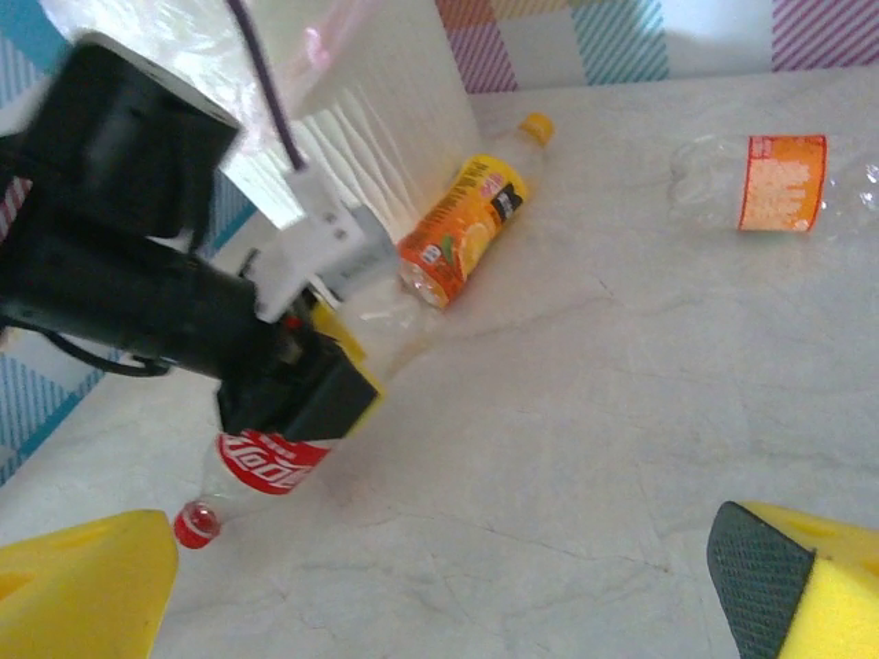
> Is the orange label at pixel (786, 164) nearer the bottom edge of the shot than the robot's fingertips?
no
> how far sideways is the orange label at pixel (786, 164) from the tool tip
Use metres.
0.211 metres to the right
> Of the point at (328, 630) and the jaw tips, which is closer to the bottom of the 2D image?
the point at (328, 630)
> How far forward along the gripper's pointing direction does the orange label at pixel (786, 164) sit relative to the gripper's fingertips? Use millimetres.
268 millimetres
